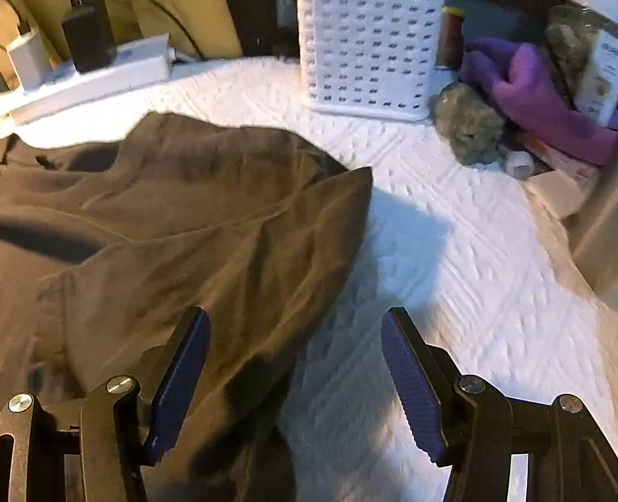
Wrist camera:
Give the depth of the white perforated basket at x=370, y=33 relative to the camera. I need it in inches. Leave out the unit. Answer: 7.7
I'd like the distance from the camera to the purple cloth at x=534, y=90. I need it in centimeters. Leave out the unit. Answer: 18.0
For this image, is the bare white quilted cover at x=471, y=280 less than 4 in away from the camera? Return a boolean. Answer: False
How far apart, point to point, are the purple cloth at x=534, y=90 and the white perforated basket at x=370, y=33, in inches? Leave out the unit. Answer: 4.6
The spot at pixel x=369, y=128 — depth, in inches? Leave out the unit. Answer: 9.5
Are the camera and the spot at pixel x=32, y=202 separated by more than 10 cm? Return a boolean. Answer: True
